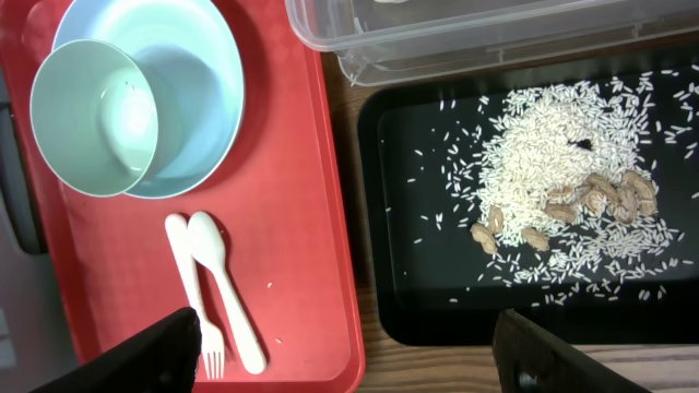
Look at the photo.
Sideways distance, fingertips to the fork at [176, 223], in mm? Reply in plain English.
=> Lining my fingers up with the fork at [176, 223] takes a sideways move of 156 mm to the left.
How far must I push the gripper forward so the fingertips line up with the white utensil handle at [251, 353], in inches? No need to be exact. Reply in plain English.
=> Projected onto the approach axis, the distance from the fingertips to the white utensil handle at [251, 353] comes to 6 in.
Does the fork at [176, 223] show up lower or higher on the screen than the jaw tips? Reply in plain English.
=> In the 2D image, the fork at [176, 223] appears higher than the jaw tips.
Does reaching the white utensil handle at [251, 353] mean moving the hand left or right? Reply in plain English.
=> To reach the white utensil handle at [251, 353], the hand has to go left.
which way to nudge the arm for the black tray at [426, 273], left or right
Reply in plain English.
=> With the gripper as reference, the black tray at [426, 273] sits to the right.
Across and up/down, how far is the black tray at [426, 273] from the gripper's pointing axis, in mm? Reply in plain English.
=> The alignment correction needed for the black tray at [426, 273] in the end effector's frame is 64 mm to the right and 106 mm down.
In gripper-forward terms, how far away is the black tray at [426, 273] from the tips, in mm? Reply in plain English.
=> Projected onto the approach axis, the distance from the fingertips to the black tray at [426, 273] comes to 164 mm.
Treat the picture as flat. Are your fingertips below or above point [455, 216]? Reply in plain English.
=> The fingertips appear below point [455, 216] in the picture.
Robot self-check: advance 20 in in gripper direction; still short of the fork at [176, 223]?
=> No
